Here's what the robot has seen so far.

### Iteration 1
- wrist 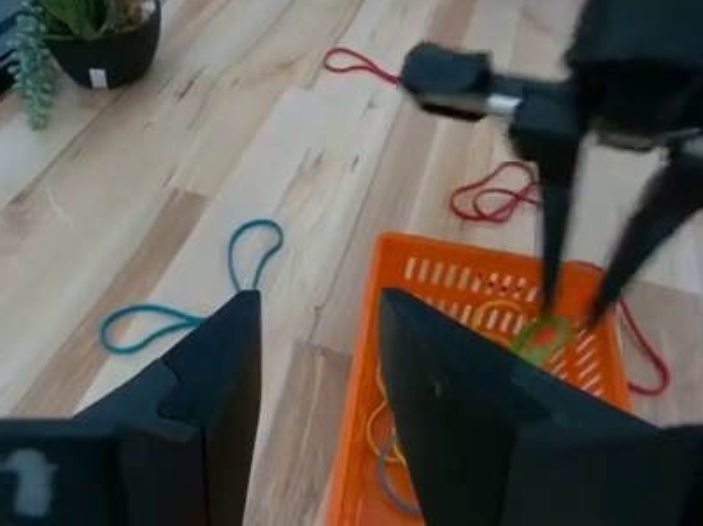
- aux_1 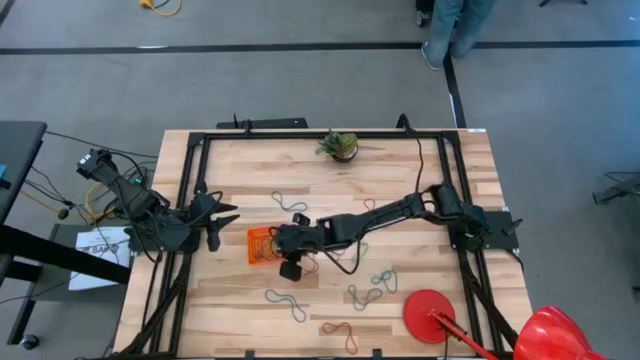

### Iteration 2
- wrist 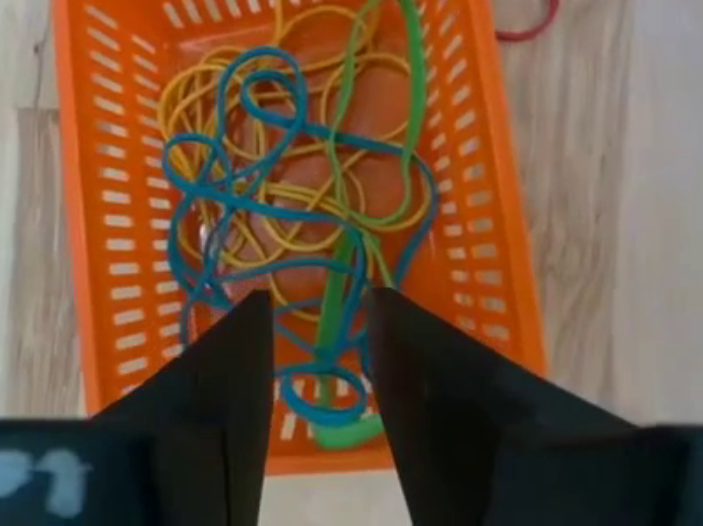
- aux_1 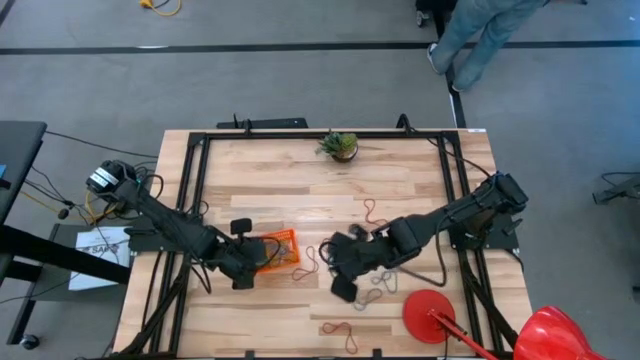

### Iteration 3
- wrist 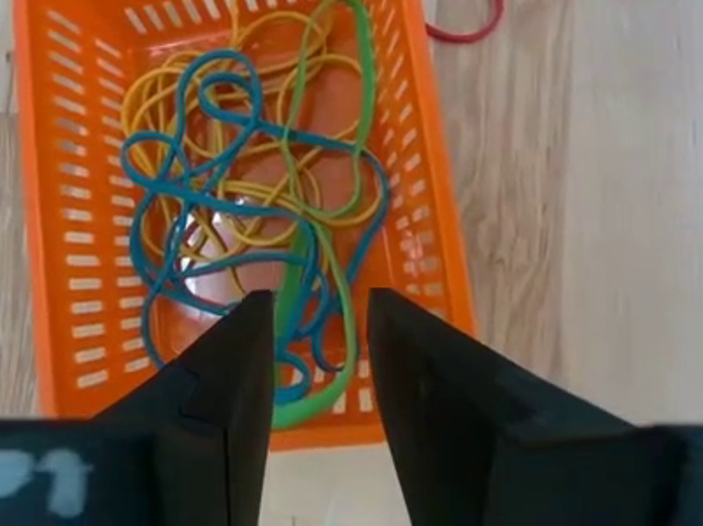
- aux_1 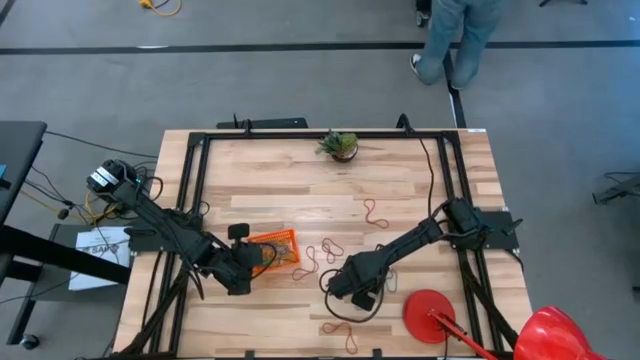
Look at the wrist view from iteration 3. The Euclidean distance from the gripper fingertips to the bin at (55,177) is 97 mm.
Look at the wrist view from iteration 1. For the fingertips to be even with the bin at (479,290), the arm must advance 173 mm.
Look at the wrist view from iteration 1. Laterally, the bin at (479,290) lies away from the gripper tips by 98 mm to the right.
